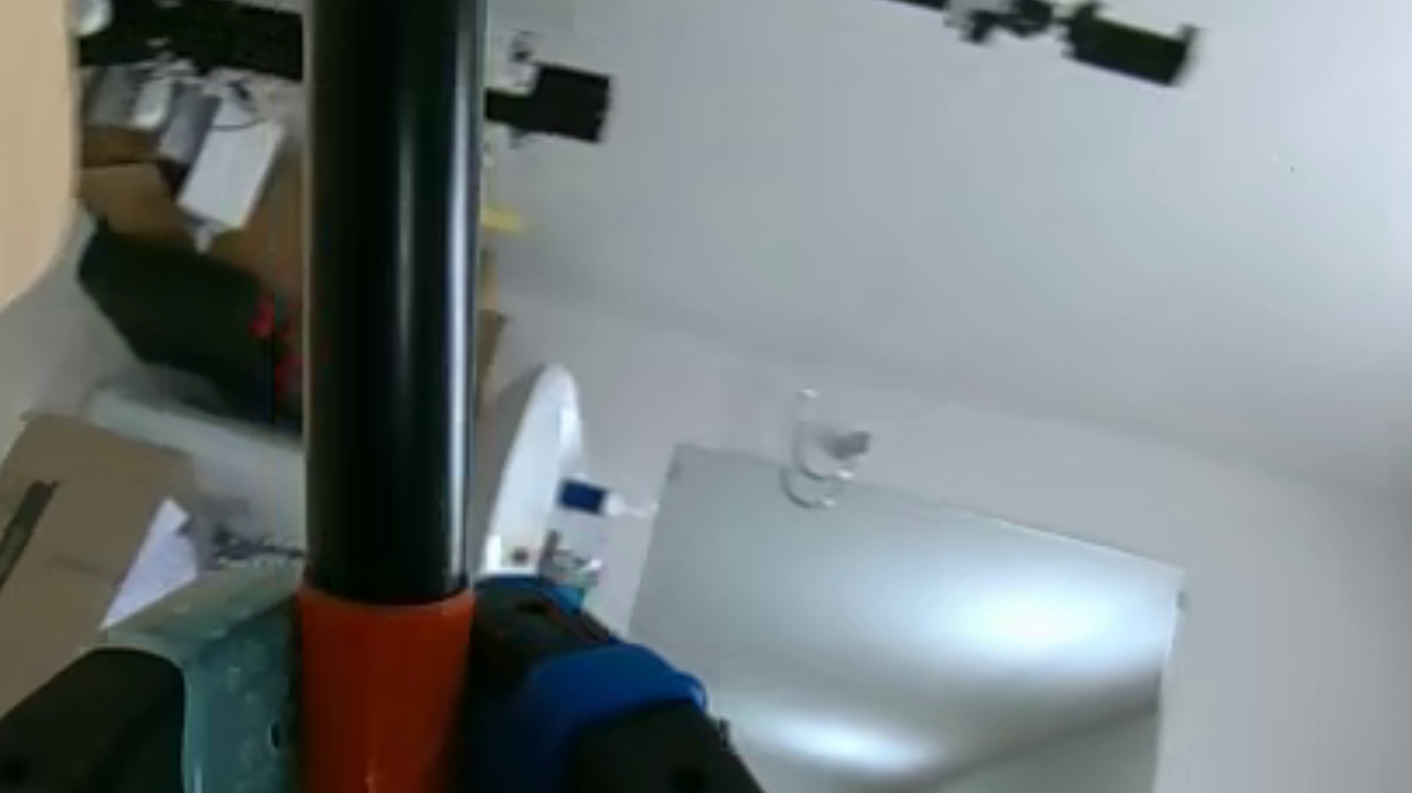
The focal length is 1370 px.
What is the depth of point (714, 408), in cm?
247.4
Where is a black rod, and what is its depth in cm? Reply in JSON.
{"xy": [391, 273], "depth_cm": 9.9}
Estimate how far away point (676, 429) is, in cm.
247.4
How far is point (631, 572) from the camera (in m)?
2.434
